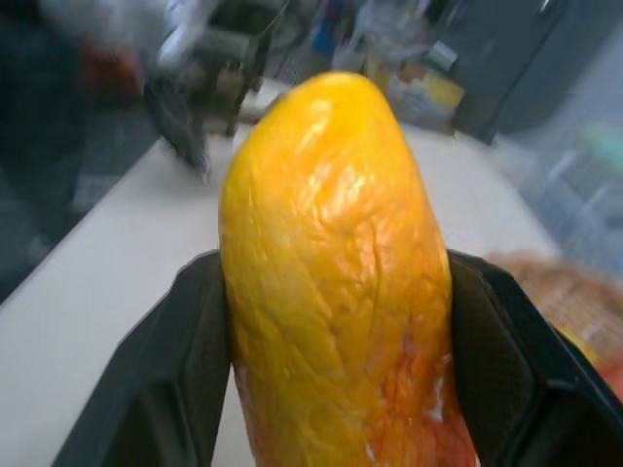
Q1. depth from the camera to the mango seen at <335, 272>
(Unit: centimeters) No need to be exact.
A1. 6

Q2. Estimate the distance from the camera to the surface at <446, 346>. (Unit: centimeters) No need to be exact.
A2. 8

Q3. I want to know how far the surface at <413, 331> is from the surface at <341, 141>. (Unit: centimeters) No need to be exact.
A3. 4

